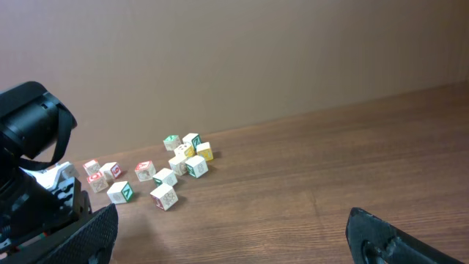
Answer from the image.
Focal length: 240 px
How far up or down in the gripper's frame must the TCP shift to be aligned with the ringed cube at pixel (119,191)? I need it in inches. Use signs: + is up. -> -8.3
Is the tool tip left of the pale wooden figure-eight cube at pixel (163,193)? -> Nope
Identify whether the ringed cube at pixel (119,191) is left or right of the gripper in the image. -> left
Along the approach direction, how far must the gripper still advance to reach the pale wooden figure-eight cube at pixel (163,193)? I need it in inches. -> 9.6
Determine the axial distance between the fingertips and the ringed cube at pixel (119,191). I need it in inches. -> 10.9
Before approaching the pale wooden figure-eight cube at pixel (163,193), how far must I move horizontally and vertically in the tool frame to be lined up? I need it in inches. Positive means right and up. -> -4.6, -7.4
